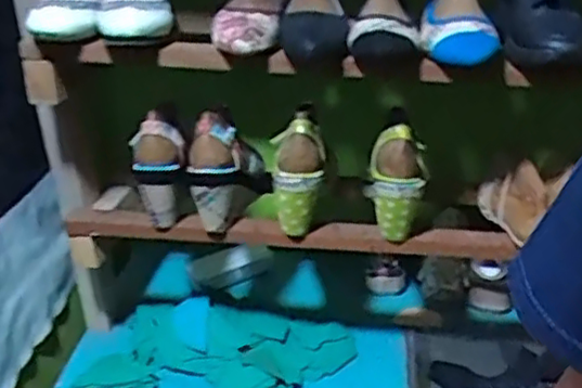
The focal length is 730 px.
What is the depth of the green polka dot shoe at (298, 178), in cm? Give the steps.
Opposite edges: (296, 108), (305, 234)
Actual span parallel to the image plane: about 16.3 cm
Span in the image = sqrt((305 - 296)^2 + (234 - 108)^2) = 126 px
Distance from the camera = focal length * actual span / span in the image = 730 * 16.3 / 126 = 94.4 cm
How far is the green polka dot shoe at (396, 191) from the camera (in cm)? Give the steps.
Opposite edges: (407, 124), (387, 240)
Actual span parallel to the image plane: about 15.1 cm
Span in the image = sqrt((407 - 387)^2 + (240 - 124)^2) = 118 px
Distance from the camera = focal length * actual span / span in the image = 730 * 15.1 / 118 = 93.4 cm
